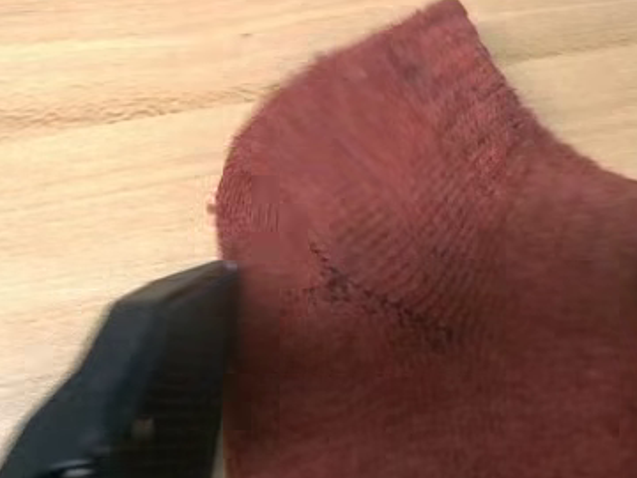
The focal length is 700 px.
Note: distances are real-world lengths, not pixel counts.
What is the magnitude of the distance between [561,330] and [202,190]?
0.209 feet

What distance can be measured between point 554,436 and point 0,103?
0.372ft

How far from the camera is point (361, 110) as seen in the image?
0.115 metres

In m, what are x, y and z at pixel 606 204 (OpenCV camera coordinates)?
(0.047, -0.006, 0.109)

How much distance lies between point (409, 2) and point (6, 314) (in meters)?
0.091

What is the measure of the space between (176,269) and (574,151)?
0.071m

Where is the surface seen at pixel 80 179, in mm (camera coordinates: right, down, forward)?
(-41, -11, 127)

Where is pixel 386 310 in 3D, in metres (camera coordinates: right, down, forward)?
(0.010, 0.010, 0.102)

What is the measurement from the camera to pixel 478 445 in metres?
0.096

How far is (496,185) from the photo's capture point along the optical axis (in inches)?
4.30

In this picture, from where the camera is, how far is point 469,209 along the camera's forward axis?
0.106 m

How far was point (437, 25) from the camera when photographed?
0.123 m

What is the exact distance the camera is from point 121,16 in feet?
0.453

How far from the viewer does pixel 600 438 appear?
0.092m

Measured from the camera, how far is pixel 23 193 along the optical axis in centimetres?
12.8

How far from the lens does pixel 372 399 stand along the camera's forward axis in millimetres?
99

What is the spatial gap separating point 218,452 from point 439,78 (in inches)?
2.78

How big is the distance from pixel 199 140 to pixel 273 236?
1.07 inches
